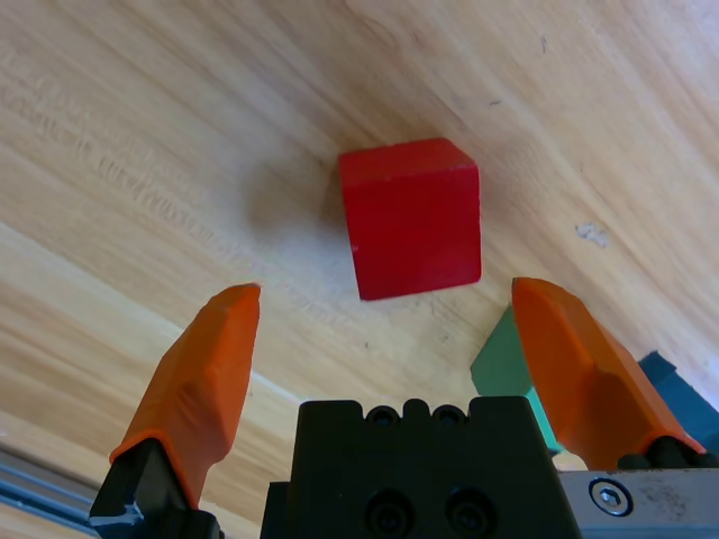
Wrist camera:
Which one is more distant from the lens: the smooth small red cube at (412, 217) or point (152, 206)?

Point (152, 206).

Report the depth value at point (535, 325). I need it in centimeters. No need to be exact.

It's 12 cm away.

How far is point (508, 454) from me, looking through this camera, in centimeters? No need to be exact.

Maybe 7 cm.

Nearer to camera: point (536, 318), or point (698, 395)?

point (536, 318)

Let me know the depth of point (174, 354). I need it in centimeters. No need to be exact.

Roughly 10 cm.

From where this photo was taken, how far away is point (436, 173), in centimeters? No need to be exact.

Around 12 cm.

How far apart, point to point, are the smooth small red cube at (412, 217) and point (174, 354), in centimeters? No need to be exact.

Approximately 7 cm.

